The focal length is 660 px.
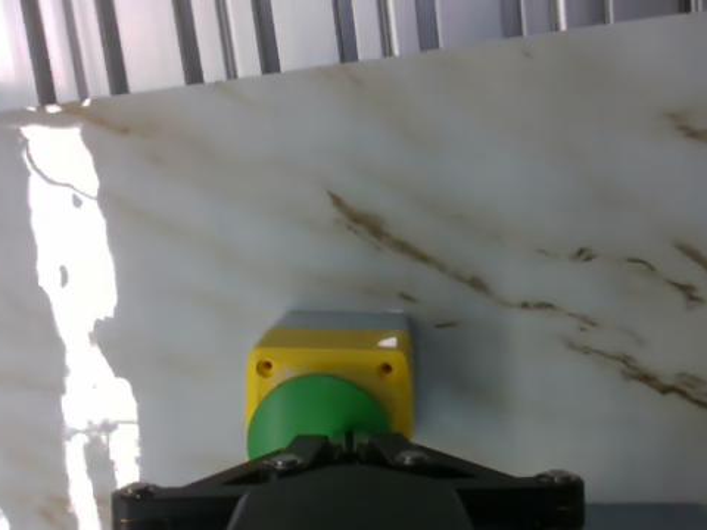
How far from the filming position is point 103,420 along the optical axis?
0.377 m

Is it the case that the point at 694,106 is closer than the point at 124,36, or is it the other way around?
the point at 694,106

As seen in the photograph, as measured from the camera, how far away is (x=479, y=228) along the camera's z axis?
0.335m

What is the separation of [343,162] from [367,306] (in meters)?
0.076

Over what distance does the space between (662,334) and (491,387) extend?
89 millimetres

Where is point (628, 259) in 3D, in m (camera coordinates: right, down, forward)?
(0.136, -0.003, 0.329)

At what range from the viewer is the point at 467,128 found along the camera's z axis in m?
0.328

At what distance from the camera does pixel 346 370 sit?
0.937ft

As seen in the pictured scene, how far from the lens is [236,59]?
1.106 ft

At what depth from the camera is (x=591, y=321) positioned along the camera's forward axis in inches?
13.25

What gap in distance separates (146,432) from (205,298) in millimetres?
85

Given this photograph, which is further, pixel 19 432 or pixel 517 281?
pixel 19 432

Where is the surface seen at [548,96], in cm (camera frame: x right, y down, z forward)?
(9.4, -8.2, 32.1)

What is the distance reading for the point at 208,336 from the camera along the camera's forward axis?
0.361 metres

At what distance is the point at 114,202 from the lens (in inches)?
13.96

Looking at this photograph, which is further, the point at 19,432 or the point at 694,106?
the point at 19,432

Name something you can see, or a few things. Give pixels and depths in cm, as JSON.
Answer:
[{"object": "green dome button", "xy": [312, 415], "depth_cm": 26.4}]
